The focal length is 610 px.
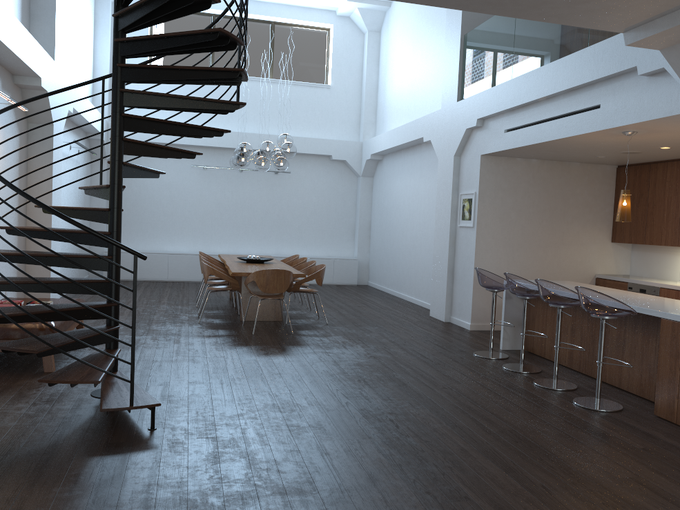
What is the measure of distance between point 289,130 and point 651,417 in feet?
35.4

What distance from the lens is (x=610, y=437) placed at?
4.40 meters

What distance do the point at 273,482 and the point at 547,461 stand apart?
1.77 meters

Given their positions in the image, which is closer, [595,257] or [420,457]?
[420,457]

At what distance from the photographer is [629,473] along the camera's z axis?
3.77 m

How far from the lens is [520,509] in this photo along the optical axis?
3207 millimetres

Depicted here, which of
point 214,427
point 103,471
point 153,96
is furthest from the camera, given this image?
point 153,96

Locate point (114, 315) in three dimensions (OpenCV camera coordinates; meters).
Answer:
(-1.79, 0.48, 4.87)

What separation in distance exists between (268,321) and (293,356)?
2.24 meters

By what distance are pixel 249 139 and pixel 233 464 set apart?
10.8 m

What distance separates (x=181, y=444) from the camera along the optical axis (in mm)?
3905

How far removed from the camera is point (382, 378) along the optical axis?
580cm

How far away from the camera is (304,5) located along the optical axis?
14.0 m

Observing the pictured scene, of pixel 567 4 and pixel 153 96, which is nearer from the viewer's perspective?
pixel 567 4

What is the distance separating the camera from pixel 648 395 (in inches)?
214

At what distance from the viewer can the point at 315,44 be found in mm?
14531

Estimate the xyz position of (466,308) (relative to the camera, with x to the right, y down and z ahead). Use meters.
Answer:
(1.85, 0.78, 8.93)

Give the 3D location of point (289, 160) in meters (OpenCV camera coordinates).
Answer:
(-1.17, -2.19, 14.21)

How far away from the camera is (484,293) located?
28.9ft

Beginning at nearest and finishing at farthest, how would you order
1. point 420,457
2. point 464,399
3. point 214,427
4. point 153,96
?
point 420,457 < point 214,427 < point 153,96 < point 464,399

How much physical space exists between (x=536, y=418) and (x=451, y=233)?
4858 millimetres

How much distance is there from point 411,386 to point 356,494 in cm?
235
